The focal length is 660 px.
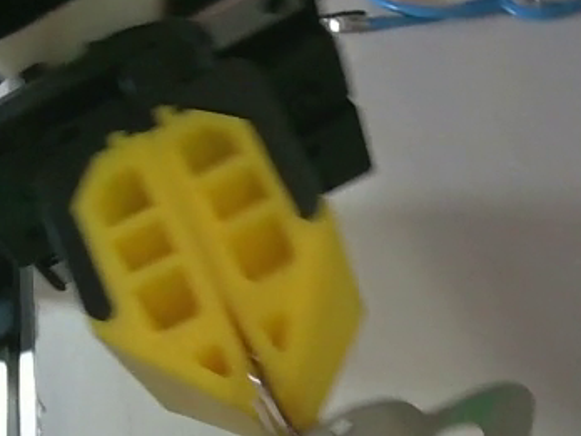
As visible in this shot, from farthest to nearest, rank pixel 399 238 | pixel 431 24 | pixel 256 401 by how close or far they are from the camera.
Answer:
pixel 431 24 → pixel 399 238 → pixel 256 401

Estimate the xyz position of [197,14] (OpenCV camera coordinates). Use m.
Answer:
(-0.023, -0.049, 0.161)

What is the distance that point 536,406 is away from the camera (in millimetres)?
330

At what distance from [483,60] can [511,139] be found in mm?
100

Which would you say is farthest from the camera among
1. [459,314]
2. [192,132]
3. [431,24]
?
[431,24]

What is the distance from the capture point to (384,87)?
543mm

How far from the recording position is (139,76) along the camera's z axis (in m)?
0.144

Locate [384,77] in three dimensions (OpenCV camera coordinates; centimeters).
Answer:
(7.4, -11.2, 55.3)

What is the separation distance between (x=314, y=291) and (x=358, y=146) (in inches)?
2.97

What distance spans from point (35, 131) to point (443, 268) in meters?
0.297

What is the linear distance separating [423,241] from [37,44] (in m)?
0.306

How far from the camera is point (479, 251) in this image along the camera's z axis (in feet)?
1.333

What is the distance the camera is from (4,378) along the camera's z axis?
15.09 inches

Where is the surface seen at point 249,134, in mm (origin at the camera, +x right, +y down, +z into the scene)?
(-8, -17, 133)

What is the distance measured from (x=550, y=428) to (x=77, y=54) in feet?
0.908

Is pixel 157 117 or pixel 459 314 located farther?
pixel 459 314

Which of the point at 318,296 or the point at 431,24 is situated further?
the point at 431,24

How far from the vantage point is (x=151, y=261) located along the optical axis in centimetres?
13.0

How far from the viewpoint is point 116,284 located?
122 millimetres

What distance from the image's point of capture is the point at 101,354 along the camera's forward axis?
387 mm

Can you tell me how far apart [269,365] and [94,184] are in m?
0.053

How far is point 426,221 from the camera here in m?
0.430

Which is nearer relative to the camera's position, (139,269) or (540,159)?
(139,269)
